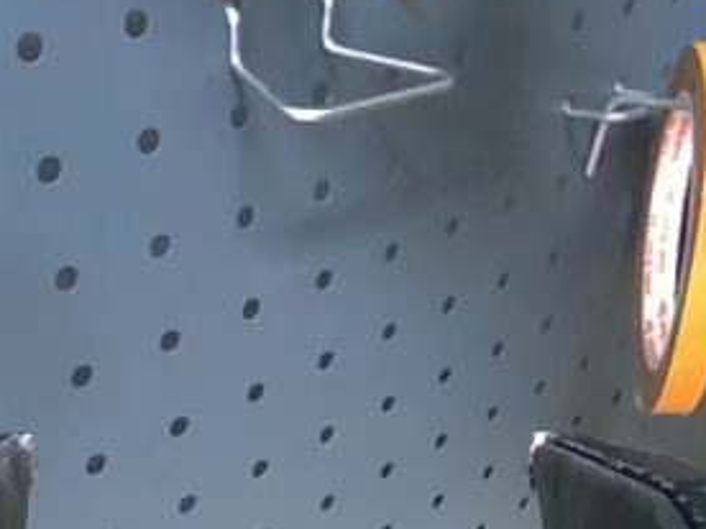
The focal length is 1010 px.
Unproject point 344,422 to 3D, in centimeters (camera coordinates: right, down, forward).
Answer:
(-0.3, 4.6, 29.0)

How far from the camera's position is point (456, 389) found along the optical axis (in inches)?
12.73

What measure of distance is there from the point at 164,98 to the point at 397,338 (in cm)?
11.1

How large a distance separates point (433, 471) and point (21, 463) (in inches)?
9.34

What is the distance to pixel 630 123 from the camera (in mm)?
339

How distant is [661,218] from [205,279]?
0.529 feet

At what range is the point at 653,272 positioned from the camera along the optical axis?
329mm

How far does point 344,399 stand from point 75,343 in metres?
0.093

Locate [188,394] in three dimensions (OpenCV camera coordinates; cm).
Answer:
(-4.1, 3.2, 24.6)

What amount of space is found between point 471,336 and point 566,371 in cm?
6.0

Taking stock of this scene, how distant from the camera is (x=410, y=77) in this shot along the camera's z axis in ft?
0.867

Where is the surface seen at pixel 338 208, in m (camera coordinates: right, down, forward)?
(-0.004, -0.014, 0.261)

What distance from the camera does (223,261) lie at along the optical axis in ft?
0.788

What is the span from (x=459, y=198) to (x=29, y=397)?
0.136m

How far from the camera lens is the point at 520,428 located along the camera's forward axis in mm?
356

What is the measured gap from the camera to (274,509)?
282 mm

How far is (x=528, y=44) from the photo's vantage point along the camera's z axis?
0.959 ft

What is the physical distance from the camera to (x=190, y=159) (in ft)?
0.737
